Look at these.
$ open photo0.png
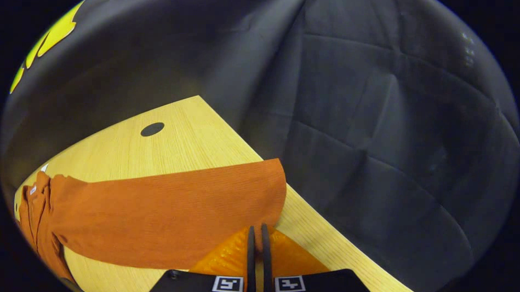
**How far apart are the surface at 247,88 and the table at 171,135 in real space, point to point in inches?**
12.8 inches.

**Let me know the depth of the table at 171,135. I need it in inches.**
11.2 inches.

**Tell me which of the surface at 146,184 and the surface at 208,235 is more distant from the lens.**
The surface at 146,184.

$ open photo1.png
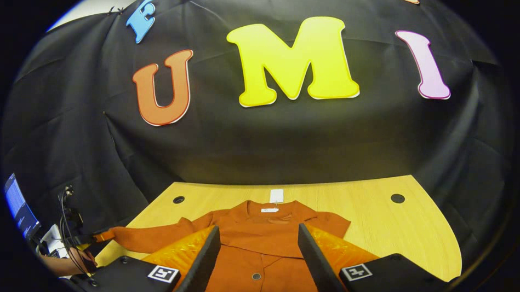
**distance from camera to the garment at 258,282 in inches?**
10.9 inches.

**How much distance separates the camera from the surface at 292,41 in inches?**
16.9 inches.

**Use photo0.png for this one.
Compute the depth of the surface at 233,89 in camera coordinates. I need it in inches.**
20.0 inches.

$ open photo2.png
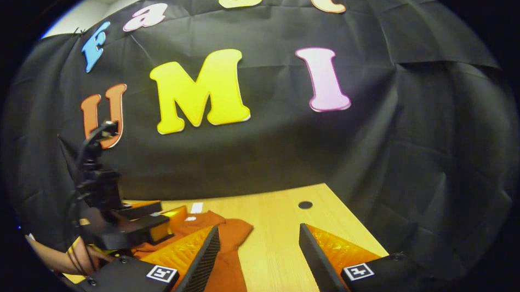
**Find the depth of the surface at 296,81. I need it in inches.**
23.8 inches.

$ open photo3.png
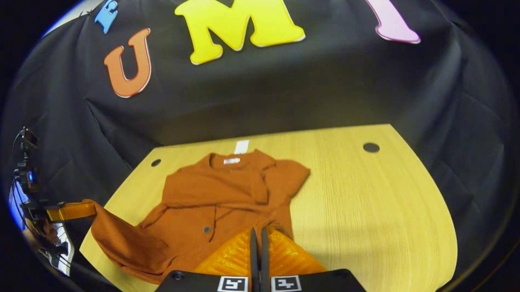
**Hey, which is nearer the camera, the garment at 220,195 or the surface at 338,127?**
The garment at 220,195.

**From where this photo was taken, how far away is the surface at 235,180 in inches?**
17.9 inches.

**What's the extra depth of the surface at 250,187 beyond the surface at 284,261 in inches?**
13.1 inches.

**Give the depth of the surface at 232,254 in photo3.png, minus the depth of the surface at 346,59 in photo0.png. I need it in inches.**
-12.8 inches.

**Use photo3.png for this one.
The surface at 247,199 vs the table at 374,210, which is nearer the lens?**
The table at 374,210.

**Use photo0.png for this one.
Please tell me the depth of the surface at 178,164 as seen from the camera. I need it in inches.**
8.6 inches.

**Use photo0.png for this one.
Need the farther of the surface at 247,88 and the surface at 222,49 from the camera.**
The surface at 247,88.

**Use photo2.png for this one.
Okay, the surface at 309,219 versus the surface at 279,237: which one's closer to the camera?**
The surface at 279,237.

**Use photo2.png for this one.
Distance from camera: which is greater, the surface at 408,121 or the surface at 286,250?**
The surface at 408,121.

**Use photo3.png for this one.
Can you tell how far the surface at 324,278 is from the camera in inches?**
2.2 inches.

